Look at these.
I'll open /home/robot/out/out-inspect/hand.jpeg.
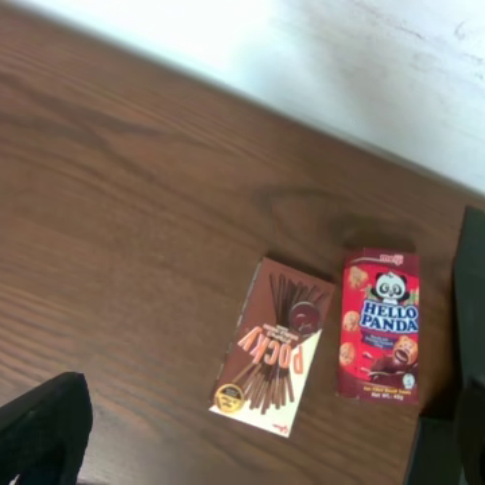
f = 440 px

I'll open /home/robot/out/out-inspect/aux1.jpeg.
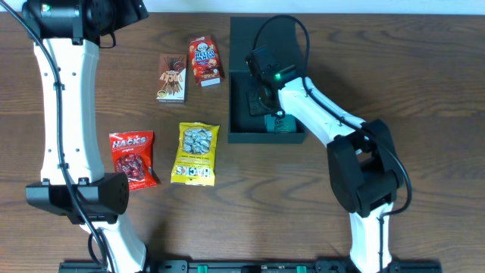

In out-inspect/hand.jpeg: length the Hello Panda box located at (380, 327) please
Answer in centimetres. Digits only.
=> 14.0
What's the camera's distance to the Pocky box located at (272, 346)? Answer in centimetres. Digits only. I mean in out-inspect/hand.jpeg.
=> 40.6
